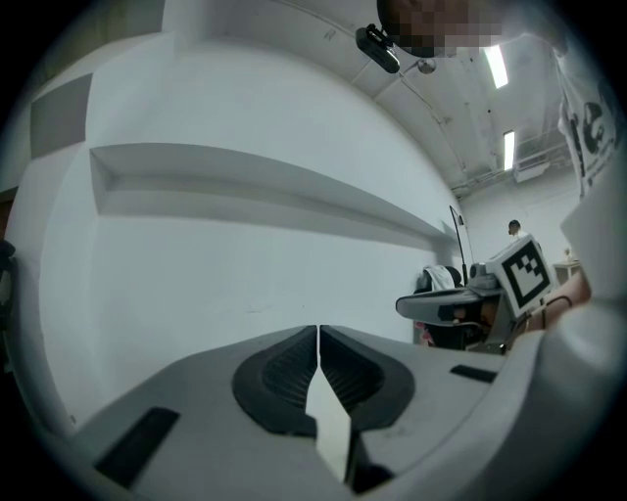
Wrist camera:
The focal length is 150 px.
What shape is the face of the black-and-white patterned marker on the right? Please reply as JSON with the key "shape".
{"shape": "square"}
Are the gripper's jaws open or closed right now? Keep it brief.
Closed or nearly closed
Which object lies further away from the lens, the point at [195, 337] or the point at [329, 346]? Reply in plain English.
Of the pair the point at [195, 337] and the point at [329, 346], the one farther out is the point at [195, 337].
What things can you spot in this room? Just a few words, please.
Gripper, walls, ceiling lights, chairs, people, patterned marker
